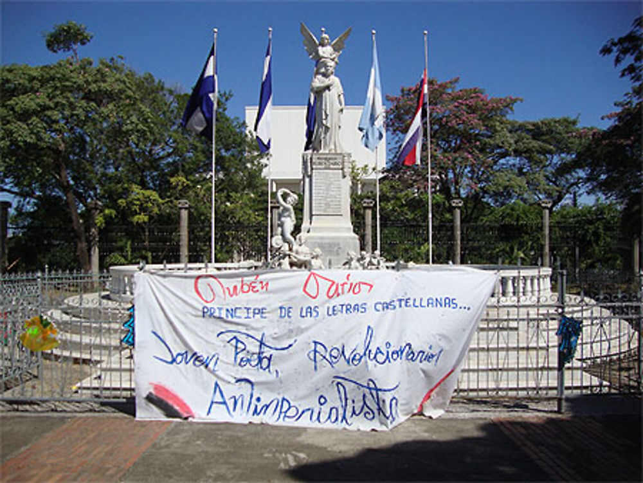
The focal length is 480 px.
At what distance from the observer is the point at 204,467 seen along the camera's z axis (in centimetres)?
471

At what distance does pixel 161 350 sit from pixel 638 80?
14.9 m

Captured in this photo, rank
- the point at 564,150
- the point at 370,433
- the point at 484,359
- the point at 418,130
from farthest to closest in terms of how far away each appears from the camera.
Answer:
the point at 564,150 > the point at 418,130 > the point at 484,359 > the point at 370,433

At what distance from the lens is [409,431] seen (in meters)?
5.50

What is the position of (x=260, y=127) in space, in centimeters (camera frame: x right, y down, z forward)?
(-177, -329, 1389)

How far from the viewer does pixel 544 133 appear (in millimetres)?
29391

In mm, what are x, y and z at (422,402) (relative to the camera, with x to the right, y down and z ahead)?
(1197, 1912, 5742)

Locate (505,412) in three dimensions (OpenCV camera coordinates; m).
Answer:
(2.36, 2.20, 6.20)

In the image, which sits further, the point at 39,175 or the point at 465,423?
the point at 39,175

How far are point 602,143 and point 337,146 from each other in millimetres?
8366

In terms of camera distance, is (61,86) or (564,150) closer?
(61,86)

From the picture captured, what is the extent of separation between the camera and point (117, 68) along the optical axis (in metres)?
21.7

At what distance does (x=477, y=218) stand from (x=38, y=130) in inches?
869

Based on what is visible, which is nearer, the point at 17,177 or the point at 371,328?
the point at 371,328

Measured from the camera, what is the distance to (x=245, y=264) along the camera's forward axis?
627 inches

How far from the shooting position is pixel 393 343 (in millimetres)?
5617

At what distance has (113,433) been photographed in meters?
5.50

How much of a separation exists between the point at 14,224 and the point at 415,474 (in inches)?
970

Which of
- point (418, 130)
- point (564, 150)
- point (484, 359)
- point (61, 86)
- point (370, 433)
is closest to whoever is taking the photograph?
point (370, 433)

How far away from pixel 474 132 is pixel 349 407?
21.8 meters

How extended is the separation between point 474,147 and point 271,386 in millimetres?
21882

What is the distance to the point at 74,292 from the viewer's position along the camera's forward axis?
53.2 feet

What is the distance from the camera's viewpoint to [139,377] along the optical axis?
18.6 feet
